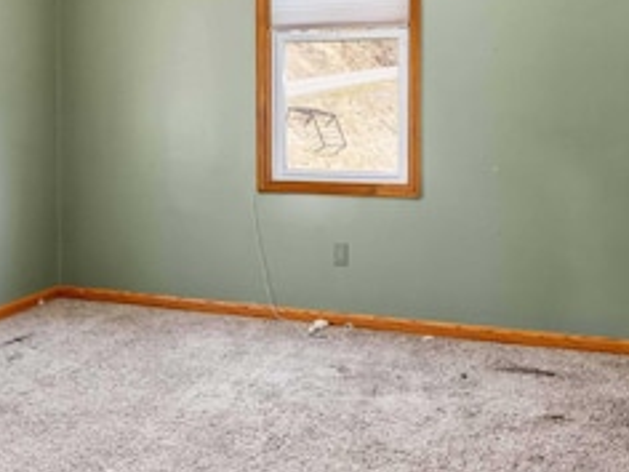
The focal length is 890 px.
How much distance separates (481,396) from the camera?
3.63 m

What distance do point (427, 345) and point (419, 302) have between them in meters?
0.31

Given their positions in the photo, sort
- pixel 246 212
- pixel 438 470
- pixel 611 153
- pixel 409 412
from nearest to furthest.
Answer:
pixel 438 470 → pixel 409 412 → pixel 611 153 → pixel 246 212

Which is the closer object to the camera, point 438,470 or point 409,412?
point 438,470

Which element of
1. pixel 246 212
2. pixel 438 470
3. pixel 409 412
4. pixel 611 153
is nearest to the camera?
pixel 438 470

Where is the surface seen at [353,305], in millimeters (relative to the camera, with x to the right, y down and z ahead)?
(211, 376, 4827)

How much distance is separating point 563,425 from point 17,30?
11.9ft

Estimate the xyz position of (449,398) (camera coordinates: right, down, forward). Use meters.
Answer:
(0.55, 0.66, 3.60)

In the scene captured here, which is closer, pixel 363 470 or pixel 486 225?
pixel 363 470

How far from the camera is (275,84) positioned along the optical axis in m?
4.91

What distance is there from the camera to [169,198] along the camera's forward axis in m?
5.17

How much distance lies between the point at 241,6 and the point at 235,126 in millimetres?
661

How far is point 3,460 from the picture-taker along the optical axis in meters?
2.96

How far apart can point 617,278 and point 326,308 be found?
1.53 meters

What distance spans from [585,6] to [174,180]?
2.42 metres

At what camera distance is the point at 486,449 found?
10.00 feet

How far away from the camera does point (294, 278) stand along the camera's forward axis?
4938 mm

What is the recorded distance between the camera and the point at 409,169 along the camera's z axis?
4623mm

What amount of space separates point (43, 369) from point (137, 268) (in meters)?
1.37

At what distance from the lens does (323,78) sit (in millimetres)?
4877

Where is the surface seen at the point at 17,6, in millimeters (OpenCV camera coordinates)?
(-1671, -1290, 4987)

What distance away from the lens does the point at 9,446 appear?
3.08 meters
